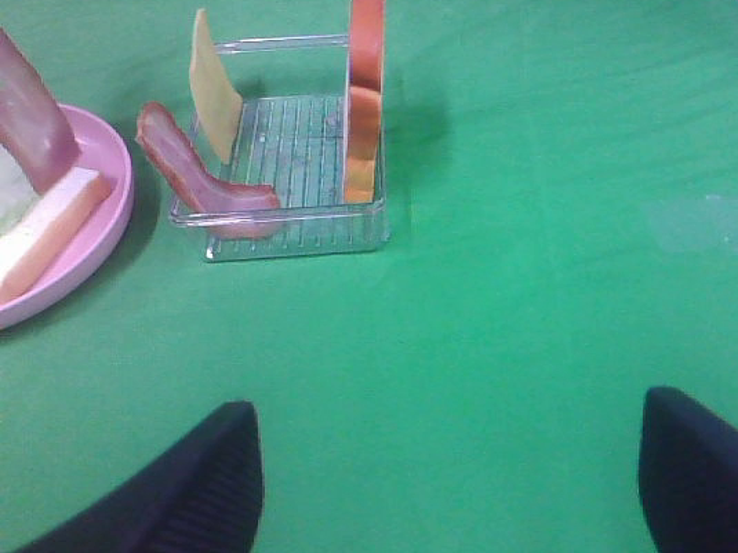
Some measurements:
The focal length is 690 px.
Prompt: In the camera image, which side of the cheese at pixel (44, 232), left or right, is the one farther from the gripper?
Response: Left

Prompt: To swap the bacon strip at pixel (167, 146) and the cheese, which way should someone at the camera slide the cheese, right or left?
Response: Right

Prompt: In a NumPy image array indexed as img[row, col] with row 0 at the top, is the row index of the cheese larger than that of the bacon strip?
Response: Yes

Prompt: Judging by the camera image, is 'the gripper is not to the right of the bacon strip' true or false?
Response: False

